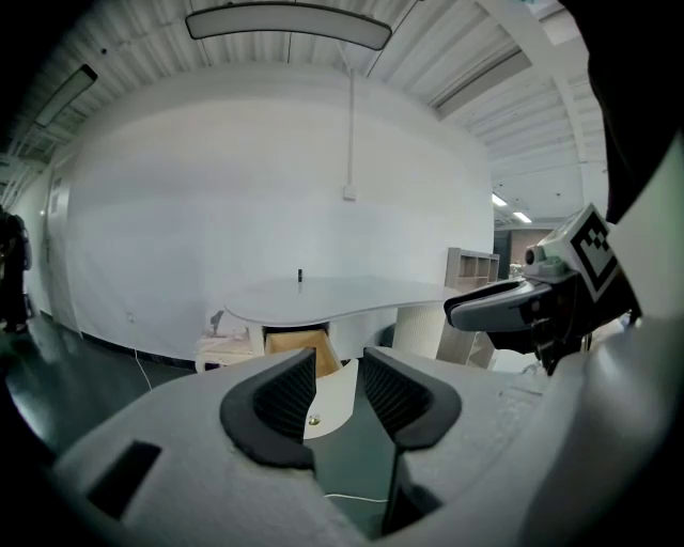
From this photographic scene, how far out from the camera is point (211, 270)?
868 mm

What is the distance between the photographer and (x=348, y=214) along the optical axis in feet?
3.551

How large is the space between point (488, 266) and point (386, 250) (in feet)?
4.500

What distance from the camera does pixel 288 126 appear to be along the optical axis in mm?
872

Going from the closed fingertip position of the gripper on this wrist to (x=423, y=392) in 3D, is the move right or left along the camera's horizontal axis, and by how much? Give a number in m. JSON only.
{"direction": "right", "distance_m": 0.030}

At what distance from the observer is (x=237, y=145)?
2.617 ft

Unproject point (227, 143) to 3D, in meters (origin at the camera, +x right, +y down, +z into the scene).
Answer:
(-0.785, -0.867, 0.771)

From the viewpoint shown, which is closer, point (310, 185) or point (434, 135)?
point (310, 185)

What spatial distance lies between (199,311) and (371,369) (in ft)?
4.187

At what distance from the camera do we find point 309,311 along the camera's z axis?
511 millimetres

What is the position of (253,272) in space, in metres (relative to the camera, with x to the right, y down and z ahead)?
(-0.574, 0.005, 0.952)

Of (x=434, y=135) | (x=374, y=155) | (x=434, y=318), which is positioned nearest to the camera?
(x=434, y=318)

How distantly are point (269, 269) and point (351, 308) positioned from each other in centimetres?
66.7

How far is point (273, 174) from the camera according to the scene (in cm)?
90.3

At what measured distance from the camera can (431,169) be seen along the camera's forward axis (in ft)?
4.124

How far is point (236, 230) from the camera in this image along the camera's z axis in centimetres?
88.8

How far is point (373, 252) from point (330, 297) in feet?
2.060

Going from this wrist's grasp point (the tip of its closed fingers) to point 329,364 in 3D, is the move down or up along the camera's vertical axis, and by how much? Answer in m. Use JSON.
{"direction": "down", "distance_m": 0.276}

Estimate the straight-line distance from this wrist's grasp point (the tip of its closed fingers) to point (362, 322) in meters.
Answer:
1.160

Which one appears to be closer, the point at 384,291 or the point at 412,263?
the point at 384,291

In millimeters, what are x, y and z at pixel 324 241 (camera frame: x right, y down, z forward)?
(-130, -202, 1060)

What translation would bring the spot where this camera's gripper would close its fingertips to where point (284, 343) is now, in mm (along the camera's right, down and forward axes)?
(-241, 229, 476)

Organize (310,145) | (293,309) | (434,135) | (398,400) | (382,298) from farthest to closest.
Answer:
1. (434,135)
2. (310,145)
3. (382,298)
4. (293,309)
5. (398,400)

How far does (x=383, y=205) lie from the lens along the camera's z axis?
1.151 metres

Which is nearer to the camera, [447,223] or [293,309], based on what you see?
[293,309]

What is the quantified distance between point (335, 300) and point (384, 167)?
1.112m

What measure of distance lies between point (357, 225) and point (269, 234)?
59.1 centimetres
